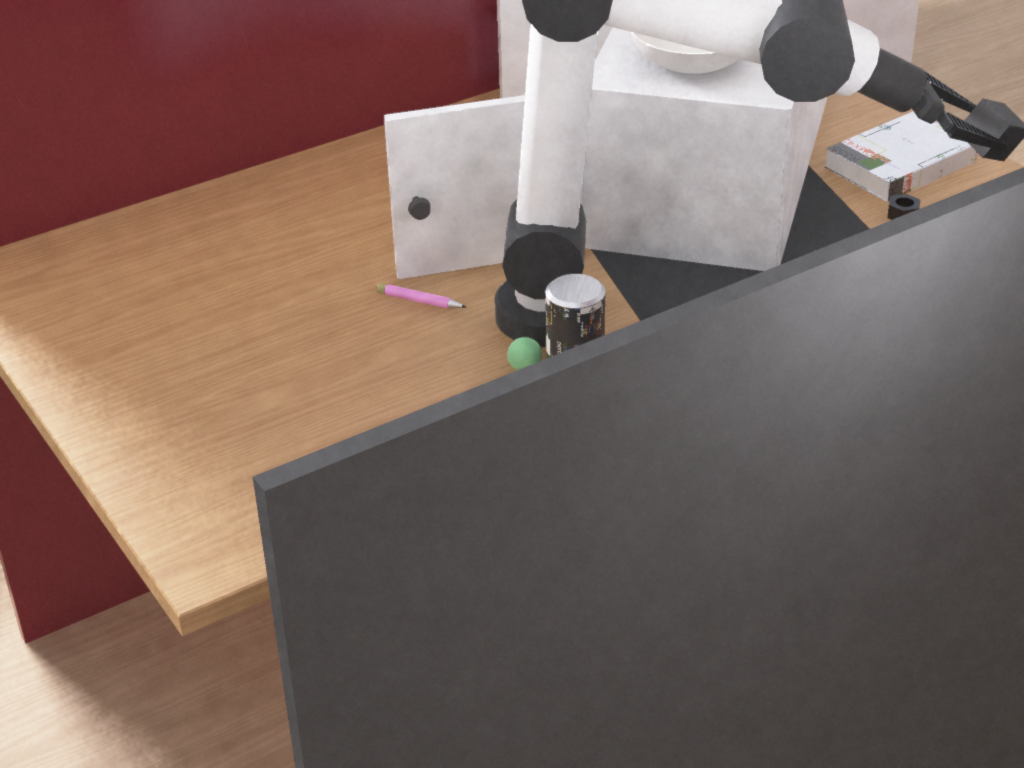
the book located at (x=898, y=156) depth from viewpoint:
2.31 m
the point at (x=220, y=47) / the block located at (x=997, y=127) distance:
1.01 m
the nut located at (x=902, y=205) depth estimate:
2.25 m
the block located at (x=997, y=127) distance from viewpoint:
1.86 m
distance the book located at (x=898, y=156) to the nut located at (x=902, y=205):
0.09 m
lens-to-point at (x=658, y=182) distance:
2.11 m
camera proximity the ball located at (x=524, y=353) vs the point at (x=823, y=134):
the ball located at (x=524, y=353)
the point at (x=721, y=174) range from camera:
2.08 m
